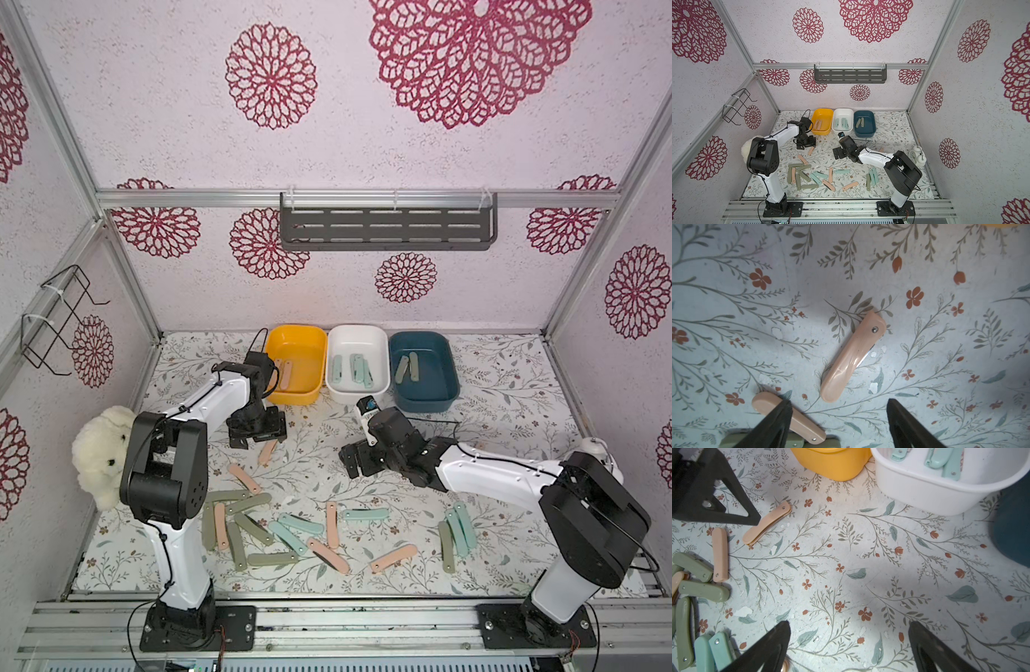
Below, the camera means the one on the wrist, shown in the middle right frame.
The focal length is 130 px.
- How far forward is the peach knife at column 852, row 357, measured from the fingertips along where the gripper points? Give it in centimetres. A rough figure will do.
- ~4cm.
